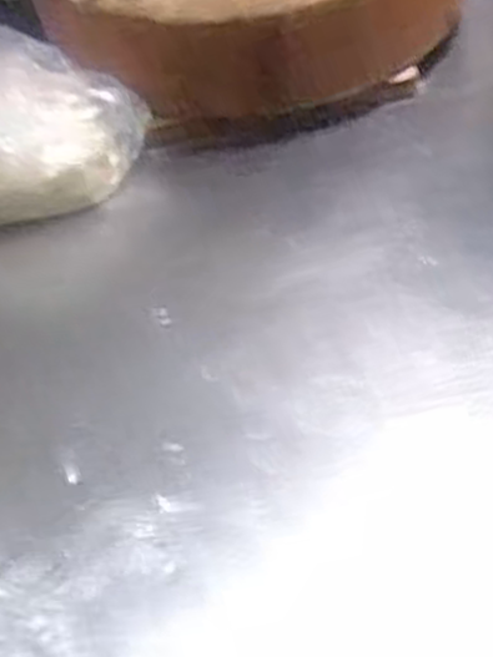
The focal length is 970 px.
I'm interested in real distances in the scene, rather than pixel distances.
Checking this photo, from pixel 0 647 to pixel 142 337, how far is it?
0.262 metres

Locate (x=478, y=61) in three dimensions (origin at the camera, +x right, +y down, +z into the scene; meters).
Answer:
(0.220, -0.247, 0.948)

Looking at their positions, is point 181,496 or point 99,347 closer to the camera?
point 181,496

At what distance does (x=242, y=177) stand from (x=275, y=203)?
52mm

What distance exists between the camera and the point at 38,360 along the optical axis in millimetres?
755

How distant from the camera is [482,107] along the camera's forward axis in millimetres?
912

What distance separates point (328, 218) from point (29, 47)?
0.971 feet

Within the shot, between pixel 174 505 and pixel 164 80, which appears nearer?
pixel 174 505

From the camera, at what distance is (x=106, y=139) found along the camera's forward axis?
0.899 m

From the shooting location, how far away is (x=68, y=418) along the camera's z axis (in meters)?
0.692

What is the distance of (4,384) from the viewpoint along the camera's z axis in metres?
0.744

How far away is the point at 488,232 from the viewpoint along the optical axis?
2.604ft

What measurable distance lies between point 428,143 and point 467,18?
0.175 metres

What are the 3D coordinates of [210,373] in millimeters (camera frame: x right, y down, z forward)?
(-25, 34, 713)

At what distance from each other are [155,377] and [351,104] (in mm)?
346

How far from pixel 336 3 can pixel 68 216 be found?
29.6 cm

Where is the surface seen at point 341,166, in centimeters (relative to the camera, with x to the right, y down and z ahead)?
(8.5, -13.8, 88.3)

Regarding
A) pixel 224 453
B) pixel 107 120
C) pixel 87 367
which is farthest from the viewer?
pixel 107 120

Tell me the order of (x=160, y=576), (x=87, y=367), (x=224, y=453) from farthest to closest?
(x=87, y=367)
(x=224, y=453)
(x=160, y=576)

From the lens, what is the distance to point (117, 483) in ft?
2.161

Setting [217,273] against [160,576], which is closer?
[160,576]

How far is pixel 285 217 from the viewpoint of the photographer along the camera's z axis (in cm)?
83.5

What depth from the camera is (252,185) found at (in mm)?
880
